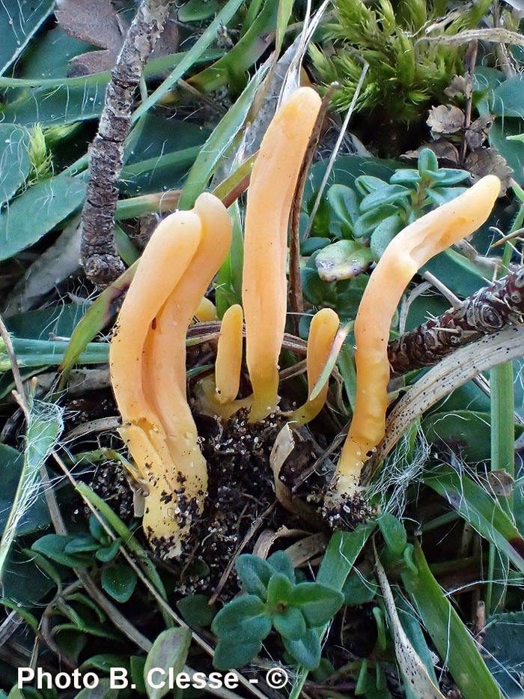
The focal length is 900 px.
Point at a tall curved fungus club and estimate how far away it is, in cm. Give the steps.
Location: (166, 368)
Opposite edges: (160, 554), (178, 212)
Size in pixels = sqrt((178 - 160)**2 + (554 - 212)**2) = 342 px
Real size ~ 4.3 cm
Distance = focal length * real size / size in pixels = 900 * 4.3 / 342 = 11.3 cm
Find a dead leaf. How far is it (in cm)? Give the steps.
Location: (281, 487)
Opposite edges: (277, 434), (304, 521)
Size in pixels = sqrt((304 - 277)**2 + (521 - 434)**2) = 91 px
Real size ~ 1.2 cm
Distance = focal length * real size / size in pixels = 900 * 1.2 / 91 = 11.9 cm
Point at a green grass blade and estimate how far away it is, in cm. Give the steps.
Location: (501, 463)
Opposite edges: (492, 611), (504, 364)
Size in pixels = sqrt((504 - 492)**2 + (611 - 364)**2) = 247 px
Real size ~ 3.4 cm
Distance = focal length * real size / size in pixels = 900 * 3.4 / 247 = 12.4 cm
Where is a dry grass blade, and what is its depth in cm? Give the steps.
Location: (295, 210)
Opposite edges: (295, 330), (331, 85)
Size in pixels = sqrt((331 - 295)**2 + (330 - 85)**2) = 248 px
Real size ~ 3.5 cm
Distance = focal length * real size / size in pixels = 900 * 3.5 / 248 = 12.7 cm
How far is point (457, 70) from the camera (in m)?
0.152
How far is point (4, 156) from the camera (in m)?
0.143
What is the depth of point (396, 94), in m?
0.151
